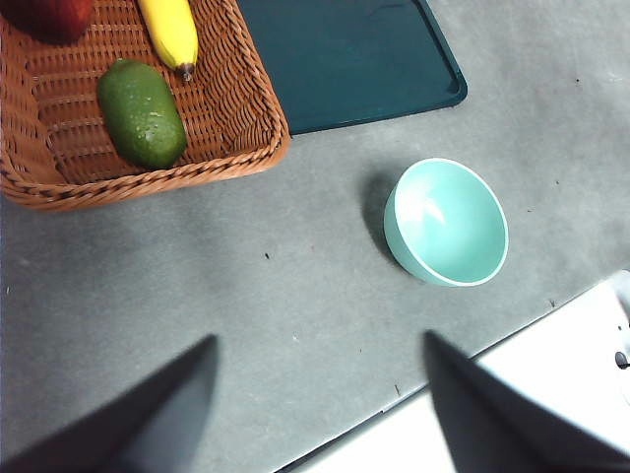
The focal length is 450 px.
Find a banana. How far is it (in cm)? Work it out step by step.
Position in the image: (168, 29)
Edge pixels: (152, 44), (195, 28)
Size in pixels = sqrt((195 - 152)^2 + (44 - 28)^2) = 46 px
Physical size ≈ 3.6 cm
Distance = focal length * physical size / size in pixels = 450 * 3.6 / 46 = 35.2 cm
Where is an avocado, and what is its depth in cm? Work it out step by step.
Position in the image: (141, 114)
Edge pixels: (106, 127), (173, 102)
Size in pixels = sqrt((173 - 106)^2 + (127 - 102)^2) = 72 px
Physical size ≈ 4.8 cm
Distance = focal length * physical size / size in pixels = 450 * 4.8 / 72 = 30.0 cm
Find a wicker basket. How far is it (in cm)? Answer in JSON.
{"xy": [149, 183], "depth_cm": 29.5}
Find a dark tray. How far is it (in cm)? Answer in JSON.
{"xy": [345, 59], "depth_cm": 47.7}
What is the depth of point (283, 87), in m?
0.43
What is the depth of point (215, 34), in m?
0.38
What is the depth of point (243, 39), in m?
0.36
